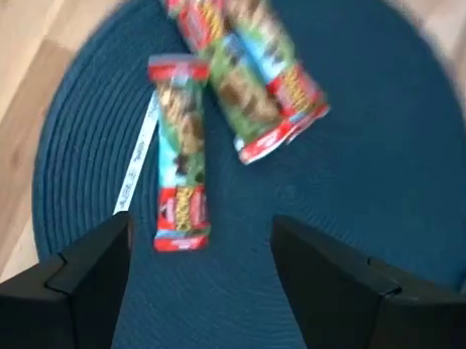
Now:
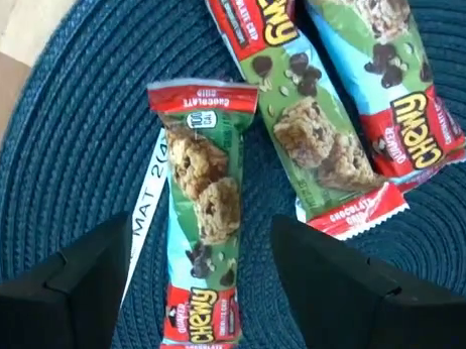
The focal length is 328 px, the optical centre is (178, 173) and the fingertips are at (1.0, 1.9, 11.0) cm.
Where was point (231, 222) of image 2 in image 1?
[199, 139]
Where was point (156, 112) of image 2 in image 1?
[152, 77]
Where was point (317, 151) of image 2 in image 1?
[244, 97]
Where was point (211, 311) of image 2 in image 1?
[189, 203]
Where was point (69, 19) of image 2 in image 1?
[101, 27]
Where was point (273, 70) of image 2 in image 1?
[216, 52]
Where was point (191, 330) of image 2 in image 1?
[176, 220]
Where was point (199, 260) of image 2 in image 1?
[180, 164]
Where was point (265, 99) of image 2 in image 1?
[213, 69]
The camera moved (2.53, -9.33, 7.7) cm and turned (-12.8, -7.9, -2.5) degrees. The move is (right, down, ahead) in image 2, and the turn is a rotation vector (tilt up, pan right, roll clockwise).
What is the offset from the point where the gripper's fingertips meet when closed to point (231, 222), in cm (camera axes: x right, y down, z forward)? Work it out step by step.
Same point in image 1: (199, 139)
Lens distortion: small
Without the rotation = (199, 139) rotated by (12.8, 7.9, 2.5) degrees = (251, 62)
Disparity in y = 62 − 222 = -160 px
Pixels from centre = 62 − 173 = -111 px
Depth = (focal length × move down − pixels from centre × move ahead) ÷ disparity = (328 × (-9.33) − (-111) × 7.7) ÷ (-160) = (-3060.24 − (-854.7)) ÷ (-160) = -2205.54 ÷ (-160) = 13.8 cm
Right of the camera = (x − centre x) × depth ÷ focal length = (231 − 178) × 13.8 ÷ 328 = 2.2 cm
Down from the camera = (y − centre y) × depth ÷ focal length = (222 − 173) × 13.8 ÷ 328 = 2.1 cm
From the fingertips = (right, down, depth) − fingertips = (2.2, 2.1, 13.8) − (1.0, 1.9, 11.0) = (1.2, 0.2, 2.8) cm
Between the fingers? no
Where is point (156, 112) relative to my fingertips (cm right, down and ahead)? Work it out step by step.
Same point in image 1: (152, 77)
Lens distortion: small
Without the rotation = (152, 77) rotated by (12.8, 7.9, 2.5) degrees = (204, -10)
Disparity in y = -10 − 112 = -122 px
Pixels from centre = -10 − 173 = -183 px
Depth = (focal length × move down − pixels from centre × move ahead) ÷ disparity = (328 × (-9.33) − (-183) × 7.7) ÷ (-122) = (-3060.24 − (-1409.1)) ÷ (-122) = -1651.14 ÷ (-122) = 13.5 cm
Right of the camera = (x − centre x) × depth ÷ focal length = (156 − 178) × 13.5 ÷ 328 = -0.9 cm
Down from the camera = (y − centre y) × depth ÷ focal length = (112 − 173) × 13.5 ÷ 328 = -2.5 cm
From the fingertips = (right, down, depth) − fingertips = (-0.9, -2.5, 13.5) − (1.0, 1.9, 11.0) = (-1.9, -4.4, 2.5) cm
Between the fingers? no
